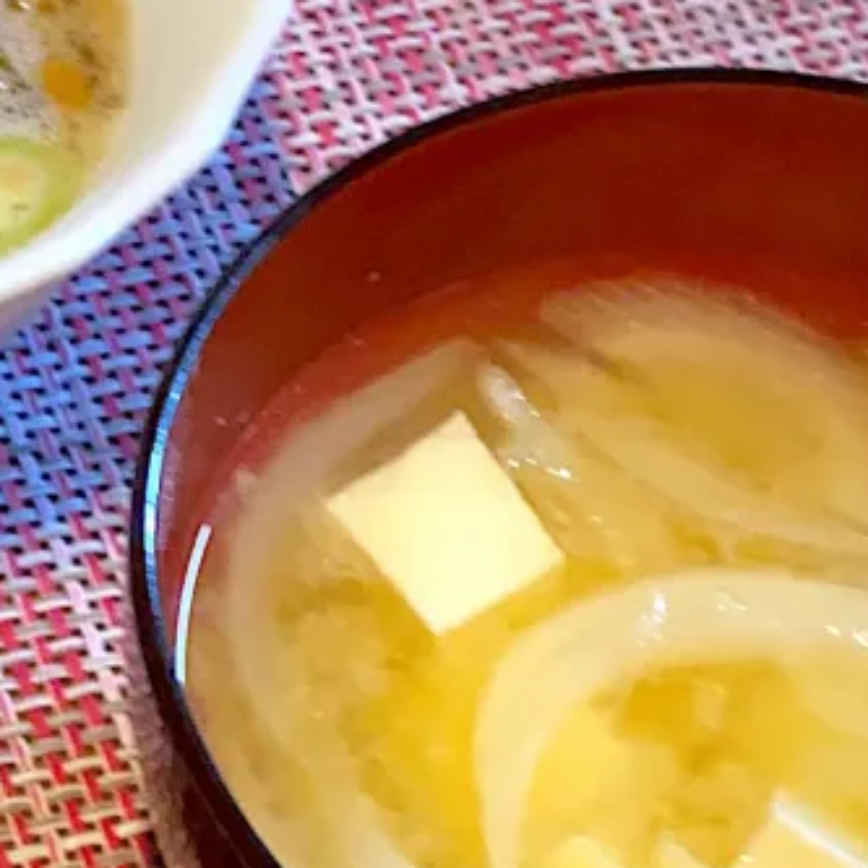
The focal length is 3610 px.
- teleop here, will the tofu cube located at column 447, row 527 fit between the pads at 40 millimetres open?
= Yep.
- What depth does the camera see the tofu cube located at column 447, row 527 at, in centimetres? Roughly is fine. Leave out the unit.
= 36
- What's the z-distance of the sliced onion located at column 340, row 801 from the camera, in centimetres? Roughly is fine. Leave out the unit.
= 34
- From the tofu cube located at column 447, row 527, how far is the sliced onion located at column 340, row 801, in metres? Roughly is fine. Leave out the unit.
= 0.03
